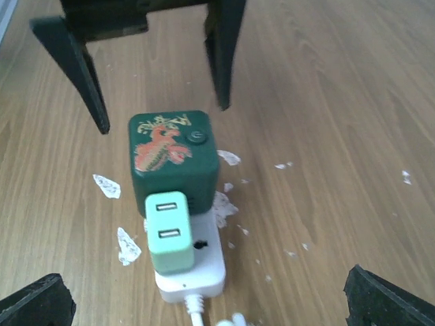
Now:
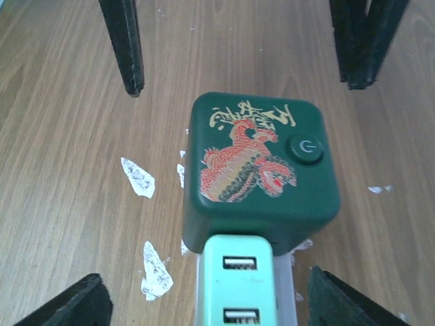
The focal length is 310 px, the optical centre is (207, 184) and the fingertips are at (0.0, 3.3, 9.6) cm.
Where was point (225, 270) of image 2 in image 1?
[157, 211]
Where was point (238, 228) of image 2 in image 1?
[163, 188]
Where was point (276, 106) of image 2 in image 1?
[178, 115]
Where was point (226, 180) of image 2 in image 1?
[149, 159]
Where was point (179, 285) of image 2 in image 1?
[145, 251]
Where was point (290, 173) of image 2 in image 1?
[188, 150]
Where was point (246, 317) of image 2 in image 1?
[172, 234]
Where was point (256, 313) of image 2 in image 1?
[178, 231]
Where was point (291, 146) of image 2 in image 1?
[187, 136]
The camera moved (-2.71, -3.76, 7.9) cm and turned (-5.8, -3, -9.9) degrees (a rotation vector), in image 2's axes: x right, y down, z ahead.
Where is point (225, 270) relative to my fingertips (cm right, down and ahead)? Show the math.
Same point in image 1: (157, 211)
Lens distortion: small
Without the rotation = (157, 211) rotated by (5.8, 3, 9.9) degrees = (172, 172)
Shift in y = 172 - 270 = -98 px
Pixels from centre = 172 - 184 = -12 px
Depth = (focal length * move down - pixels from centre * move ahead) / shift = (310 * (-3.76) - (-12) * 7.9) / (-98) = (-1165.6 - (-94.8)) / (-98) = -1070.8 / (-98) = 10.9 cm
Right of the camera = (x - centre x) * depth / focal length = (225 - 207) * 10.9 / 310 = 0.6 cm
Down from the camera = (y - centre y) * depth / focal length = (270 - 184) * 10.9 / 310 = 3.0 cm
From the fingertips = (right, down, depth) - fingertips = (0.6, 3.0, 10.9) - (0.0, 3.3, 9.6) = (0.6, -0.3, 1.3) cm
Between the fingers? maybe
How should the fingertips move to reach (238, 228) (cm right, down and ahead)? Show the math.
Same point in image 1: (163, 188)
Lens distortion: small
Without the rotation = (163, 188) rotated by (5.8, 3, 9.9) degrees = (182, 151)
Shift in y = 151 - 228 = -77 px
Pixels from centre = 151 - 184 = -33 px
Depth = (focal length * move down - pixels from centre * move ahead) / shift = (310 * (-3.76) - (-33) * 7.9) / (-77) = (-1165.6 - (-260.7)) / (-77) = -904.9 / (-77) = 11.8 cm
Right of the camera = (x - centre x) * depth / focal length = (238 - 207) * 11.8 / 310 = 1.2 cm
Down from the camera = (y - centre y) * depth / focal length = (228 - 184) * 11.8 / 310 = 1.7 cm
From the fingertips = (right, down, depth) - fingertips = (1.2, 1.7, 11.8) - (0.0, 3.3, 9.6) = (1.2, -1.6, 2.2) cm
Between the fingers? no
